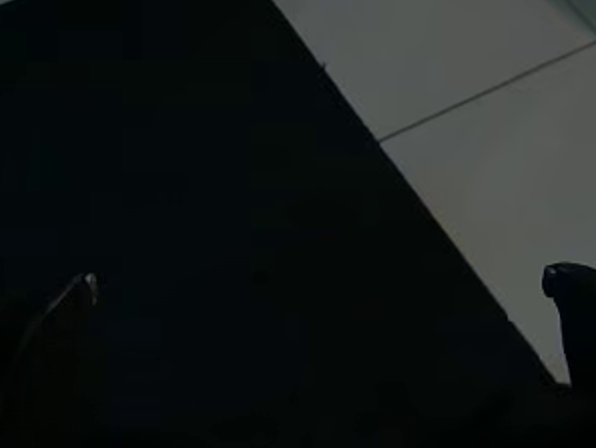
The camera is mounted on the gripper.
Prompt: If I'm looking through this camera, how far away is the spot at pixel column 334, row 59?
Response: Somewhere near 103.8 centimeters.

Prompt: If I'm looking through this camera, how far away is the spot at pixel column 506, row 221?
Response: Somewhere near 96.1 centimeters.

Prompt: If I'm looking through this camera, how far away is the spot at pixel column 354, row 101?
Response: Somewhere near 101.0 centimeters.

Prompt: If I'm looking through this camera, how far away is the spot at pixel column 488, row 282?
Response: Somewhere near 91.9 centimeters.

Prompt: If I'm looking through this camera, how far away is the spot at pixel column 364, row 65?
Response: Somewhere near 104.2 centimeters.

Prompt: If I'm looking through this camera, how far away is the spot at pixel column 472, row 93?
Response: Somewhere near 105.4 centimeters.

